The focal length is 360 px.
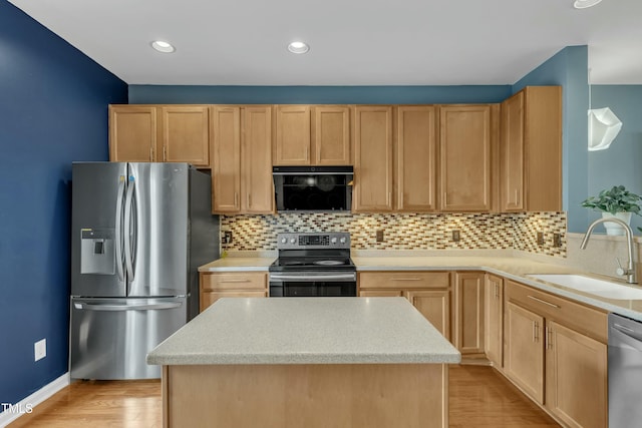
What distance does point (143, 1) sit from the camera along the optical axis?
2.29 metres

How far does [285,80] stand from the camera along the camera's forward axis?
360cm

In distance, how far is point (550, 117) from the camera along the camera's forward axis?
9.74 ft

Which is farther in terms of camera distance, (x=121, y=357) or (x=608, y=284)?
(x=121, y=357)

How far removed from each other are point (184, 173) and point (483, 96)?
10.1 feet

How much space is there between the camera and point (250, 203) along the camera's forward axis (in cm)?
351

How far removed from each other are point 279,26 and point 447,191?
213 centimetres

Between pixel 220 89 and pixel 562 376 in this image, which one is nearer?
pixel 562 376

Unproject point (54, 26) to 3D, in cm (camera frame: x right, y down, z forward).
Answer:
(-196, -138, 264)

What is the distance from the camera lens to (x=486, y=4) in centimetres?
232

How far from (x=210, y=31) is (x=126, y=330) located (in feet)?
7.96

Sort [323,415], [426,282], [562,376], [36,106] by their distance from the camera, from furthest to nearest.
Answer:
[426,282], [36,106], [562,376], [323,415]

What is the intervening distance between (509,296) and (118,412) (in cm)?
300

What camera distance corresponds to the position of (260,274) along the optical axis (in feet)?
10.6

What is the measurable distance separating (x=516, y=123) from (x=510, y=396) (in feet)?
7.41

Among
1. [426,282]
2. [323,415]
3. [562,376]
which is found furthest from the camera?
[426,282]

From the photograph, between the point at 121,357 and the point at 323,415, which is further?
the point at 121,357

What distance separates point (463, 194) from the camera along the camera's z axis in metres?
3.52

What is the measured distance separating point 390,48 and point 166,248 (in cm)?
246

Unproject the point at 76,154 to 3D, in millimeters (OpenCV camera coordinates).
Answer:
(-2058, -499, 3020)

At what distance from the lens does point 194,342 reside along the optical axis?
1.21m

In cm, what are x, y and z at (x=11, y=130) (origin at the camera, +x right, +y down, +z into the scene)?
(-206, -56, 239)

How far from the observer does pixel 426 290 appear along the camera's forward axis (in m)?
3.22
